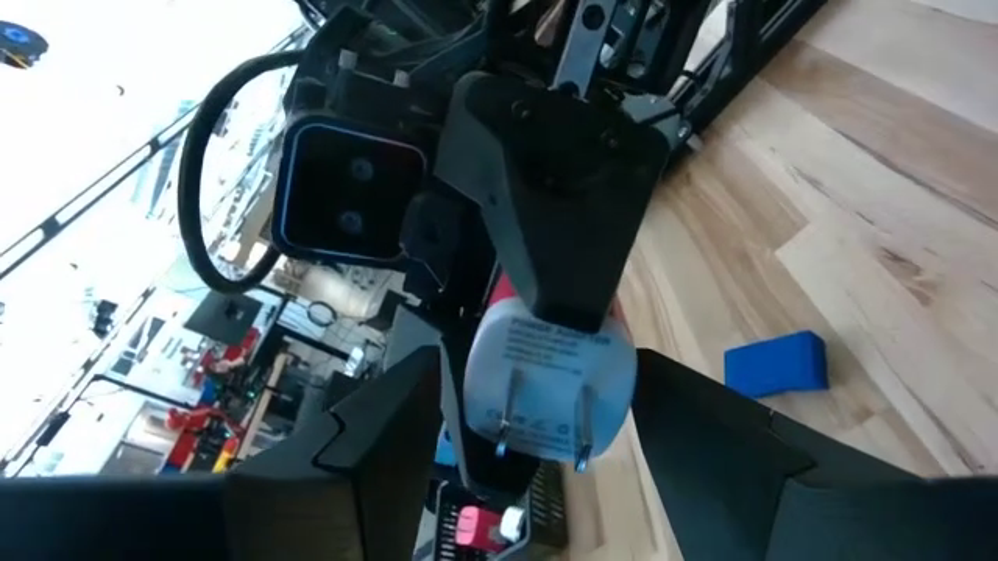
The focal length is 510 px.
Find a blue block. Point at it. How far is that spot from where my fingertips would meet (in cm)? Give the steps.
Where the fingertips would meet: at (548, 372), depth: about 11.0 cm
Blue block: at (774, 366), depth: about 31.9 cm
Forward = object depth - fingertip depth = 31.9 - 11.0 = 20.9 cm
Right of the fingertips: about 16.3 cm
Down from the fingertips: about 3.3 cm
Straight-line distance = sqrt(forward^2 + right^2 + down^2) = sqrt(20.9^2 + 16.3^2 + 3.3^2) = 26.7 cm
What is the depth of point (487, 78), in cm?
12.8
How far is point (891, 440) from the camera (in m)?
0.262
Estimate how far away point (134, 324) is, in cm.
379.9
